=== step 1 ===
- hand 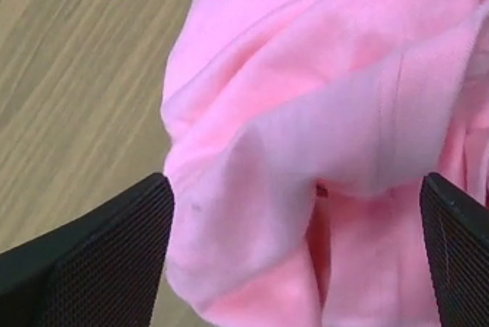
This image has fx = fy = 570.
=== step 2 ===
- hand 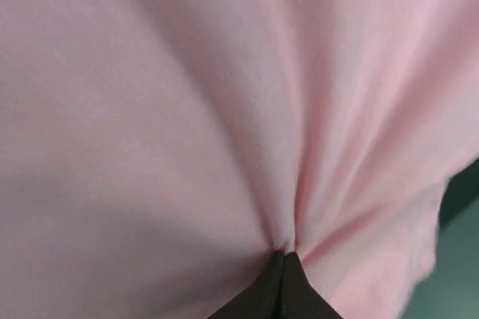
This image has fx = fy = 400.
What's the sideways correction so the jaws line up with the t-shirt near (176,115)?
left: 26 mm

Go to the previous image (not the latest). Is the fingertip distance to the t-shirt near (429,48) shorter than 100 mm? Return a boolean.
true

